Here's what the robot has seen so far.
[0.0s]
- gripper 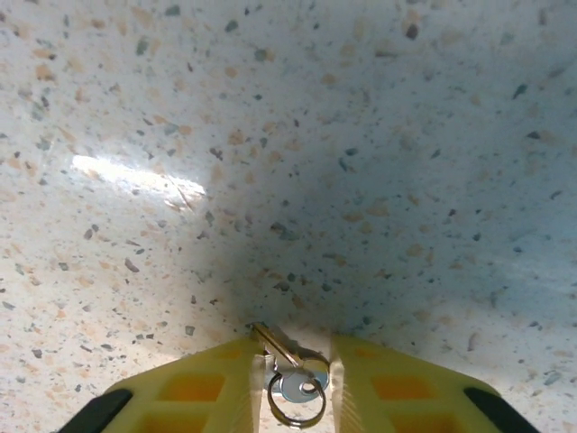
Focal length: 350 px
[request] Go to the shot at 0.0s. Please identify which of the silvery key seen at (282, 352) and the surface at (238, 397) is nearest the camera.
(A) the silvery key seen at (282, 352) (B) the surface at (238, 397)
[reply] B
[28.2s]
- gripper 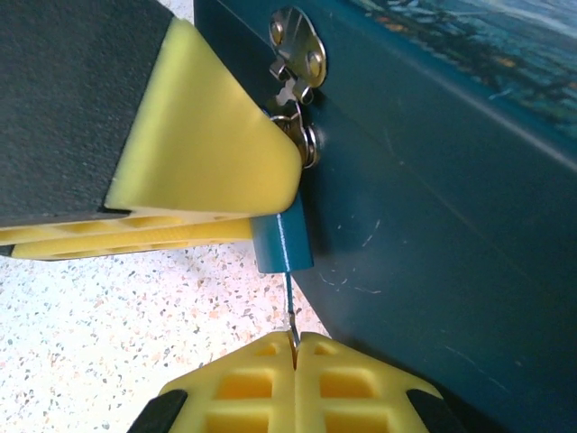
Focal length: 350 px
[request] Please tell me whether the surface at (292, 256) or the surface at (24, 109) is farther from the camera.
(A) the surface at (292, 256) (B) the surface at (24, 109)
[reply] A
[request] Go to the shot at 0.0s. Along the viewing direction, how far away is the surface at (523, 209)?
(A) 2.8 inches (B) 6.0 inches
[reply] A
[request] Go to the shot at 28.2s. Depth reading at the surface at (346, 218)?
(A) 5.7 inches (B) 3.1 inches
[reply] B
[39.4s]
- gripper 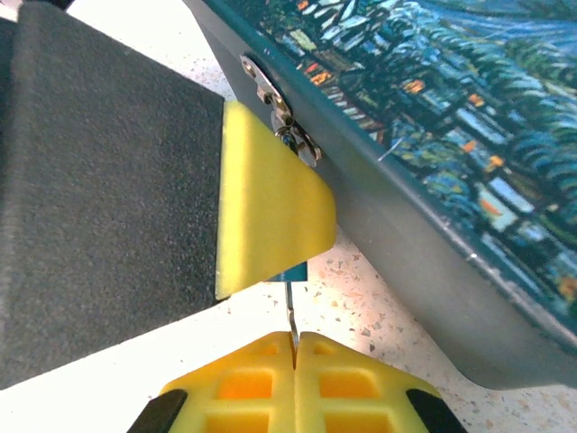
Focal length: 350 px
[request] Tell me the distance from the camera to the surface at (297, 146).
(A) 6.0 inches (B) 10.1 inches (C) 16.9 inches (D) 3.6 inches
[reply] D
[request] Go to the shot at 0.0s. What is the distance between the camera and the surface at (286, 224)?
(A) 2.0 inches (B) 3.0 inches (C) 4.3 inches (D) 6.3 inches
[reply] B
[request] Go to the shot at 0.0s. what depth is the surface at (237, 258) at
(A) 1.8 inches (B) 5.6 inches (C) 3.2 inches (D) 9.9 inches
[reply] C
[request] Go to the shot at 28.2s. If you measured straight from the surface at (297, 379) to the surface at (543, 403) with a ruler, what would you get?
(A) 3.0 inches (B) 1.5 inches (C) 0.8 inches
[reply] B
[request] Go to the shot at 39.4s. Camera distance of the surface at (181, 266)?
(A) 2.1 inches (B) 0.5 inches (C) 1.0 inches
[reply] A
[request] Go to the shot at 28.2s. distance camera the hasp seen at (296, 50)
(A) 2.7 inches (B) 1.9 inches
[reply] A
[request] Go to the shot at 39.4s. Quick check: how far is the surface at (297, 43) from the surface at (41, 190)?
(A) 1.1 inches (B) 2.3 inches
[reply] B
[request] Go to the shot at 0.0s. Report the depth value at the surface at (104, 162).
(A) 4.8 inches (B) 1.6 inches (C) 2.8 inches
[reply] C
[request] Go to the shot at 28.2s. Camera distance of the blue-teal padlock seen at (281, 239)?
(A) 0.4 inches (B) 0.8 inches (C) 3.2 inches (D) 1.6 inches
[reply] C
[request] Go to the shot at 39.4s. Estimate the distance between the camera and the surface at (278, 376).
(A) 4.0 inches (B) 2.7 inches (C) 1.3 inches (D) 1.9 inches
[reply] B
